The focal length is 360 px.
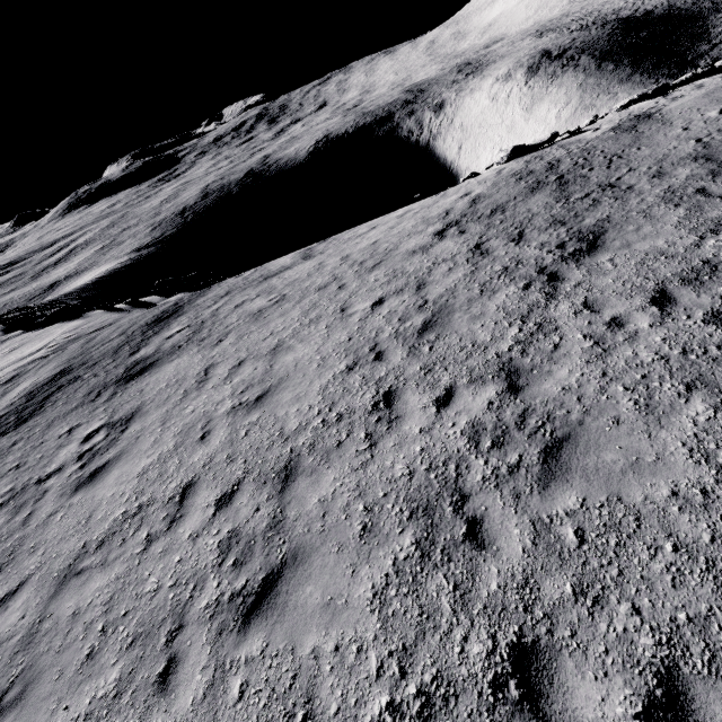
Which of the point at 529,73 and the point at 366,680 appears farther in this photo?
the point at 529,73

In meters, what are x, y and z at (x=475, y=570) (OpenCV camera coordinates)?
(1.30, 2.38, 4.11)

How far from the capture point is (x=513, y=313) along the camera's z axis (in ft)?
24.0

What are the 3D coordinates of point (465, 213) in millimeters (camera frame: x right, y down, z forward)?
(3512, -4954, 12148)

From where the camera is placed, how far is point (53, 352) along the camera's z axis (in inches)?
665

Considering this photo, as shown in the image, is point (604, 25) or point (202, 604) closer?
point (202, 604)

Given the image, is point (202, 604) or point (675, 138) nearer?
point (202, 604)

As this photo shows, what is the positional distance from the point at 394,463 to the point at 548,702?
3.02m

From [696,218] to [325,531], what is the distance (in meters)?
9.64

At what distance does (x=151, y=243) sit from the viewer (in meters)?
76.2

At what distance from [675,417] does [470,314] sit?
13.0 ft

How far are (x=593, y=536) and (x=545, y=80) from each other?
83.7 metres

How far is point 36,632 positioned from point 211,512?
293 centimetres

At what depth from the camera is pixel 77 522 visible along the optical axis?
7.04 meters

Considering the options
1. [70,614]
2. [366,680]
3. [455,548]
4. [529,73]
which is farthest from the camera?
[529,73]

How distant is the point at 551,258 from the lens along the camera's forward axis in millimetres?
8320

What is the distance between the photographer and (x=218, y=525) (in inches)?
230

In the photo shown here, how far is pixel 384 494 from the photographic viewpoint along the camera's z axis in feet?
17.2

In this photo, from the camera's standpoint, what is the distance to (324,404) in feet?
23.6

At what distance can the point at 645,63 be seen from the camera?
55125mm

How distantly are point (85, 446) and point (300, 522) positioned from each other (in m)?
7.18

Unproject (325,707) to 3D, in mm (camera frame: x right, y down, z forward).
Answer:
(-359, 3504, 3646)

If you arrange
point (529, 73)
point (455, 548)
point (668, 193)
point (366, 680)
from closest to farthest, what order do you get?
point (366, 680), point (455, 548), point (668, 193), point (529, 73)
